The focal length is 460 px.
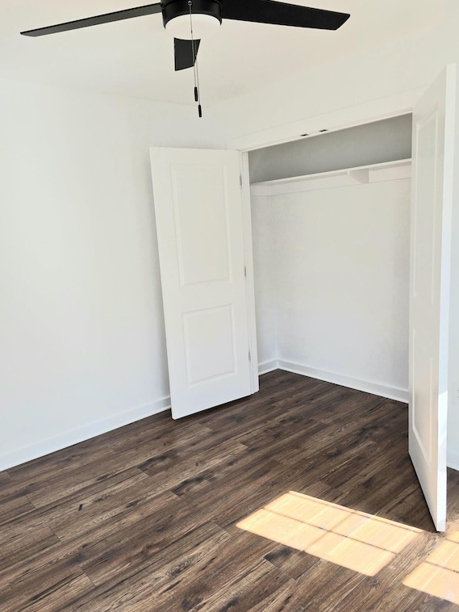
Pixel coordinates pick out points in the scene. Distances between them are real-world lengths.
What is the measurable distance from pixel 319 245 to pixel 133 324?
6.00ft

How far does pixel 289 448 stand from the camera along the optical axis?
10.1 ft

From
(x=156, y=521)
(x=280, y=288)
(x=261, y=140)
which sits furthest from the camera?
(x=280, y=288)

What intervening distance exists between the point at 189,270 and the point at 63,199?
106cm

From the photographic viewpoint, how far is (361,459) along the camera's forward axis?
288 cm

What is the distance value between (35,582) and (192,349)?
1.95 meters

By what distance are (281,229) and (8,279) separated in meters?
2.54

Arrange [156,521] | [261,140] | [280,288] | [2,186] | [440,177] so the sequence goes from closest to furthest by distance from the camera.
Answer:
[440,177]
[156,521]
[2,186]
[261,140]
[280,288]

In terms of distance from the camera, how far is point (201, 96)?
3.59 m

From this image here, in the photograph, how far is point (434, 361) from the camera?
2.12 metres

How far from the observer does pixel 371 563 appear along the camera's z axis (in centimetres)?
204

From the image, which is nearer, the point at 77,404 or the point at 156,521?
the point at 156,521

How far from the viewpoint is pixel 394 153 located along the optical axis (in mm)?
3566

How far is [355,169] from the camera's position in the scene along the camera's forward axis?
357cm

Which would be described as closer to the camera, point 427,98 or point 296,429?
point 427,98

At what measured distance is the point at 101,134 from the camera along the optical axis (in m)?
3.31

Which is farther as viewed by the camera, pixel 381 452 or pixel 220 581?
pixel 381 452

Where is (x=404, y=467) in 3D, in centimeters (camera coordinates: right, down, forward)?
(105, 97, 274)

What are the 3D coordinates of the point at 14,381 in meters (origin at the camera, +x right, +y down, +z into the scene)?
(-1.45, 0.51, 3.07)

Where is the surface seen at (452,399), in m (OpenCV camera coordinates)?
(1.29, 0.54, 2.65)

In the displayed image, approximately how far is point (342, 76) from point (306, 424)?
7.98ft

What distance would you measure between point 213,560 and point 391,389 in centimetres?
224

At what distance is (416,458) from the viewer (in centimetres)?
263
